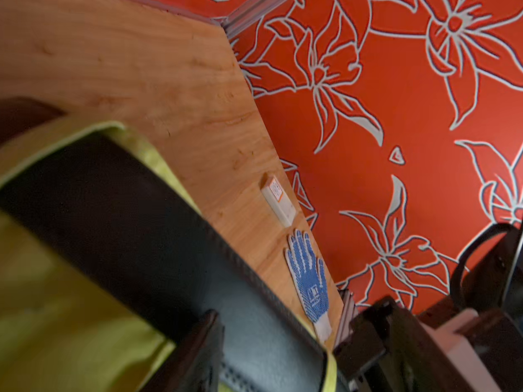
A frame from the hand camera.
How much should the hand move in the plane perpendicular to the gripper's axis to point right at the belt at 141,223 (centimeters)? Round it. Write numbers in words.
left: five centimetres / up: three centimetres
